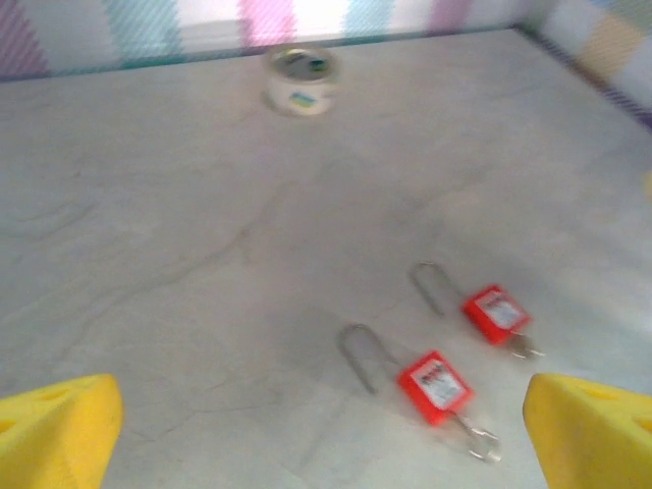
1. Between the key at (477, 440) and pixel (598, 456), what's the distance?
272 millimetres
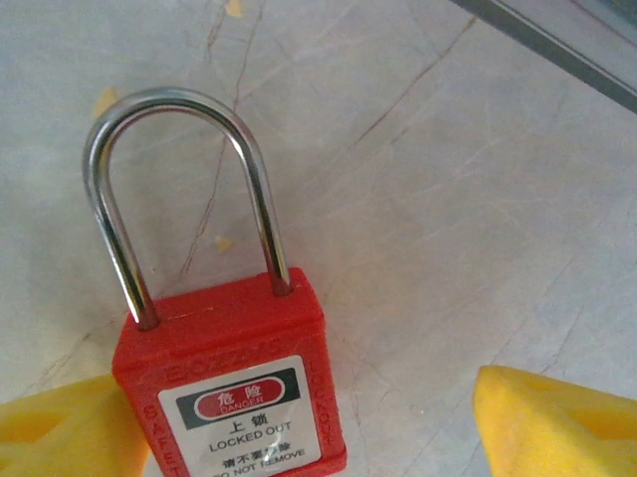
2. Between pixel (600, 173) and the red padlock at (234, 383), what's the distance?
107 millimetres
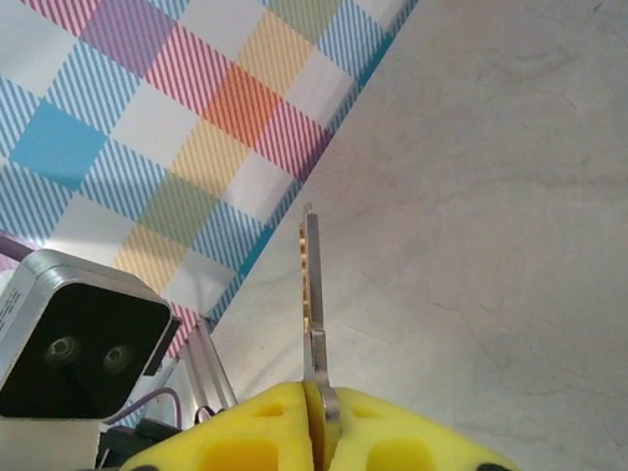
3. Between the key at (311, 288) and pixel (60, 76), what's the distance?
639 millimetres
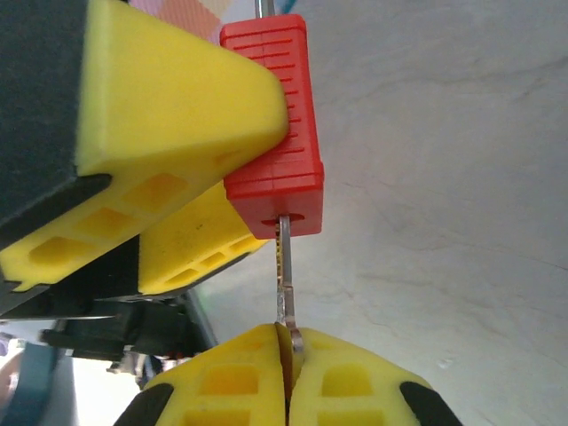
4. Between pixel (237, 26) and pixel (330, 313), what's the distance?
266 millimetres
